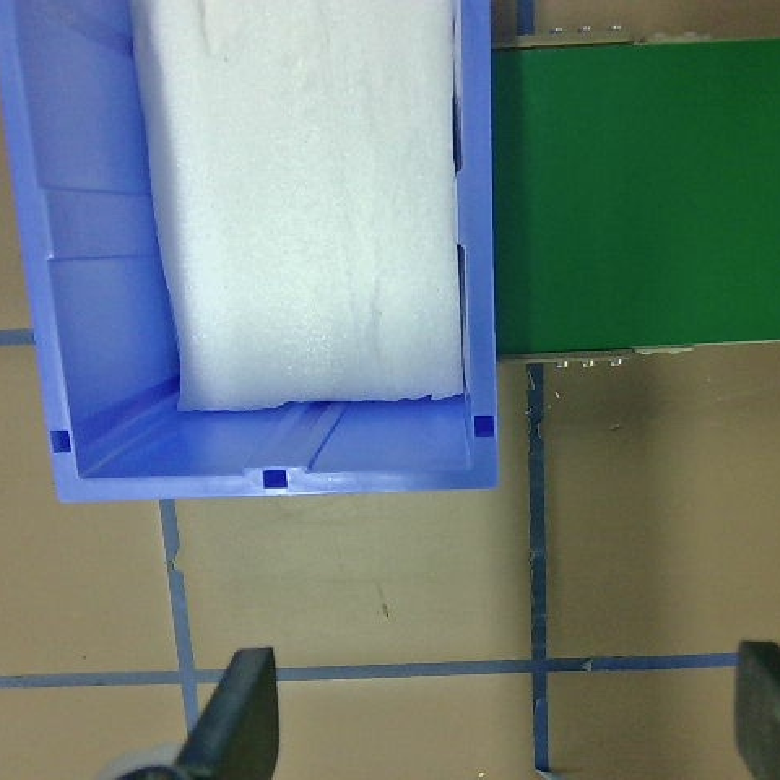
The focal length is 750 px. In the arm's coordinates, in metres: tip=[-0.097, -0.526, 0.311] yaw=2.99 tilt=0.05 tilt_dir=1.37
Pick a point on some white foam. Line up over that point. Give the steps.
White foam: at (298, 114)
Where the gripper would land: (473, 456)
Offset right in the image ≈ -0.089 m
Offset up in the image ≈ 0.166 m
Image right, in the arm's axes = (cos(yaw), sin(yaw)) = (cos(2.99), sin(2.99)) = (-0.989, 0.151)
Image up, in the arm's axes = (-sin(yaw), cos(yaw)) = (-0.151, -0.989)
Move = offset right × image right + offset up × image up = -0.089 × (-0.989, 0.151) + 0.166 × (-0.151, -0.989) = (0.063, -0.178) m
Target = tip + move = (-0.097, -0.526) + (0.063, -0.178) = (-0.034, -0.704) m
Distance to move = √(0.063² + (-0.178)²) = 0.189 m
Lined up already (within 0.02 m)? 0.189 ≥ 0.02, so no
